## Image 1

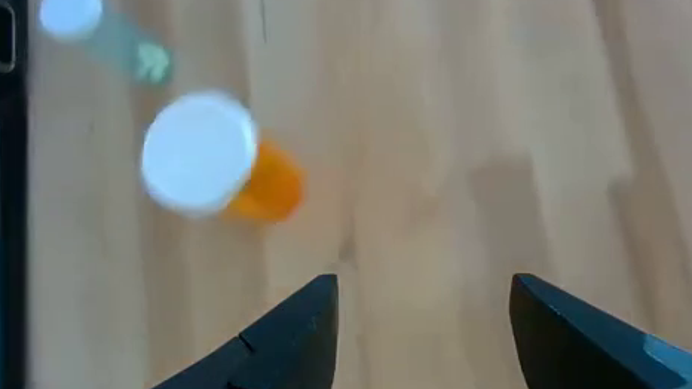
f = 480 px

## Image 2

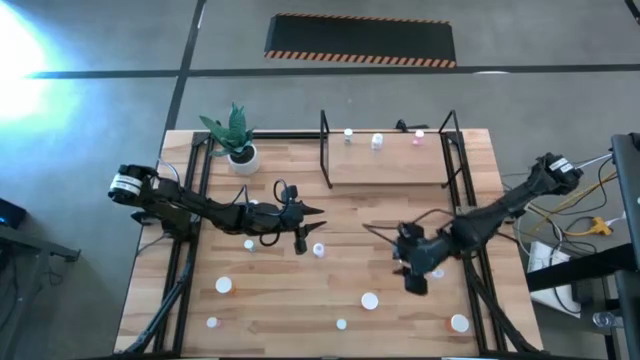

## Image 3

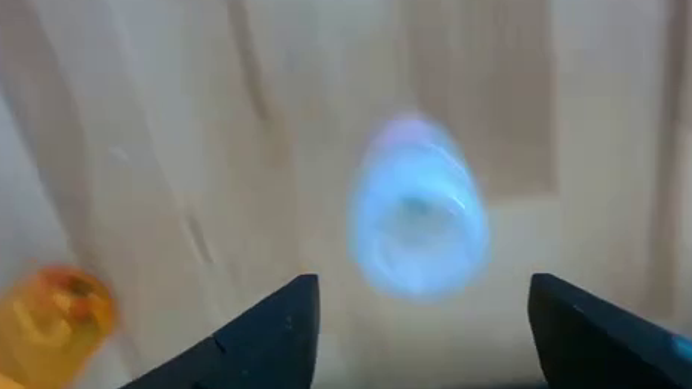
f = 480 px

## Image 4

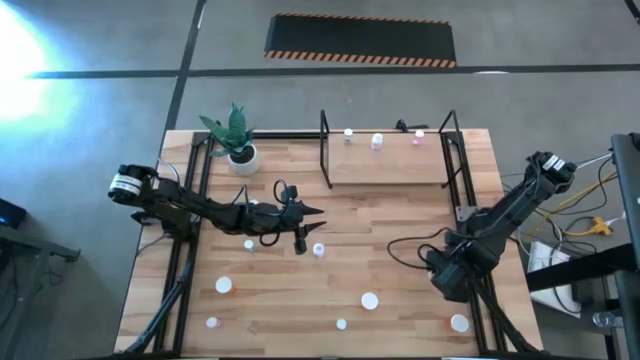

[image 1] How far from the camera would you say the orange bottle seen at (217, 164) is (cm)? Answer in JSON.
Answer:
{"answer_cm": 18.7}
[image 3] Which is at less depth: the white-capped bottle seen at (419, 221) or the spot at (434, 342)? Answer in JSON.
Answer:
{"answer": "white-capped bottle seen at (419, 221)"}
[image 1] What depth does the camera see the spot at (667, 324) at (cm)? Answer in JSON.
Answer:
{"answer_cm": 18.5}
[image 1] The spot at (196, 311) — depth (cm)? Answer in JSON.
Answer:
{"answer_cm": 24.7}
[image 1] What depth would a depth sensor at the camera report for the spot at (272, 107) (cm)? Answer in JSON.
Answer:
{"answer_cm": 25.9}
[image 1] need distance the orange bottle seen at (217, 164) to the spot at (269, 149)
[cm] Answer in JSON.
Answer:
{"answer_cm": 3.2}
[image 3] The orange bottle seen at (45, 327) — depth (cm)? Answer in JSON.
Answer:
{"answer_cm": 17.1}
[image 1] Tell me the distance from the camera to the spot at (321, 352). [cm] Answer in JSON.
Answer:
{"answer_cm": 8.5}
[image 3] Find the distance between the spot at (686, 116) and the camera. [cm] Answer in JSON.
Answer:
{"answer_cm": 14.7}
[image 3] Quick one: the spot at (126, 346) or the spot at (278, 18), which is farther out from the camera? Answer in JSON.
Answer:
{"answer": "spot at (126, 346)"}
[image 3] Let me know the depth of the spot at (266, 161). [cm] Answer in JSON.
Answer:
{"answer_cm": 16.8}
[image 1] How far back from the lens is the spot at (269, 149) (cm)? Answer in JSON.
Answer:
{"answer_cm": 21.4}
